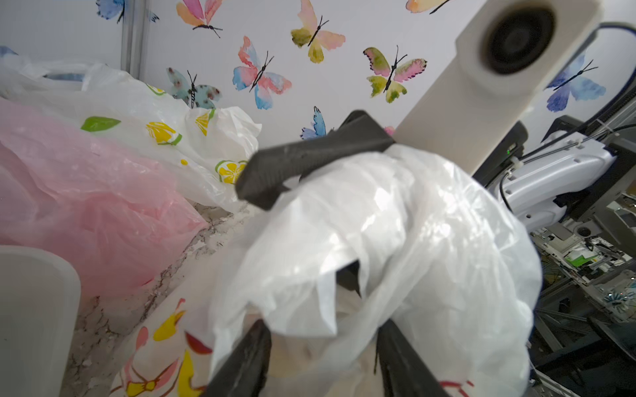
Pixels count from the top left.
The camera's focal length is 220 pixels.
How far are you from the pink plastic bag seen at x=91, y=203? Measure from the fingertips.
The pink plastic bag is 0.263 meters away.

